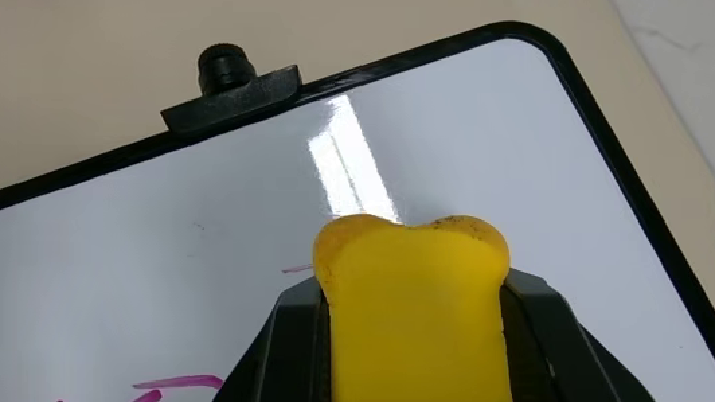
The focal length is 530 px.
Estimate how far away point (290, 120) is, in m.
0.118
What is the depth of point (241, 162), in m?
0.116
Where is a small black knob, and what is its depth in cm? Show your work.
Position in the image: (225, 69)
Endpoints: (200, 75), (247, 58)
Size in pixels = √((247 - 200)² + (75 - 58)²) = 50 px
True size ≈ 1.1 cm
Depth = focal length × true size / size in pixels = 530 × 1.1 / 50 = 11.7 cm
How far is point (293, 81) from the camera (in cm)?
11.8
